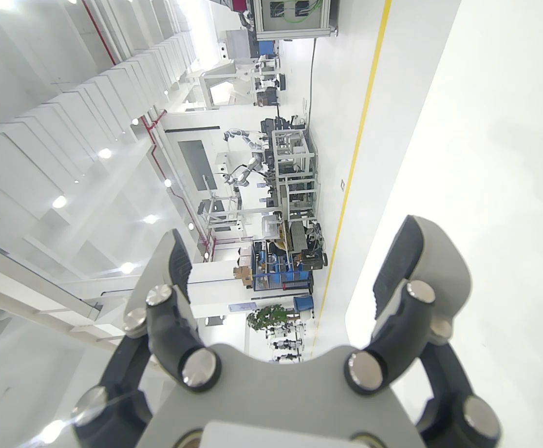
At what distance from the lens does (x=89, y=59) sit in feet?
15.096

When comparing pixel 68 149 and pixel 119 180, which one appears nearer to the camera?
pixel 68 149

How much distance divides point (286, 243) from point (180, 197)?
14.960 feet

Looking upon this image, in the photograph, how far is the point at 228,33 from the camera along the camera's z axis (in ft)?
17.168

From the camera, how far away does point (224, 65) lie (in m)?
5.832

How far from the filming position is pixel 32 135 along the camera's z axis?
316.8 centimetres

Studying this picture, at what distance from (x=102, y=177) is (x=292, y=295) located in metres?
5.215

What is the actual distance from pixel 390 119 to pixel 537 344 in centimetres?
178.0

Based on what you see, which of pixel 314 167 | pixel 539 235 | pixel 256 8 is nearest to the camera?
pixel 539 235

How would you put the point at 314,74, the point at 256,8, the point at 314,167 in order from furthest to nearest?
the point at 314,167, the point at 314,74, the point at 256,8

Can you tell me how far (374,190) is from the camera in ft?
6.308

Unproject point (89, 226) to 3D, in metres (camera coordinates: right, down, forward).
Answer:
(-3.555, 0.024, 4.510)

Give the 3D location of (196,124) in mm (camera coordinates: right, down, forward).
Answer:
(-2245, -3026, 6581)

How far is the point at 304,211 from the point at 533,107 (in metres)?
4.472

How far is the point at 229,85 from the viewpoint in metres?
6.237

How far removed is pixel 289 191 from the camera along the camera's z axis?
13.780ft

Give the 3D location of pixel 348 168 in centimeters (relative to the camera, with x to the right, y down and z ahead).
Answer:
(92.6, -66.7, 248.3)

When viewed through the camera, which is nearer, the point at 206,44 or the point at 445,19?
the point at 445,19

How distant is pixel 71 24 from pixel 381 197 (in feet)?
21.149

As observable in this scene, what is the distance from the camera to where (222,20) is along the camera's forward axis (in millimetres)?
5431

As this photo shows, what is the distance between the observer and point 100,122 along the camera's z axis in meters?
4.108

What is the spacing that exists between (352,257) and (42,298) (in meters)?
5.242

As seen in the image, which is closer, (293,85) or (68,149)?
(68,149)
